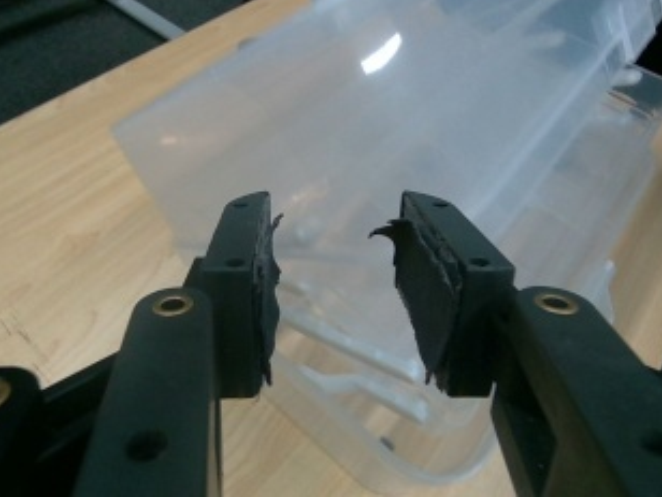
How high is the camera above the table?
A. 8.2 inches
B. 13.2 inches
B
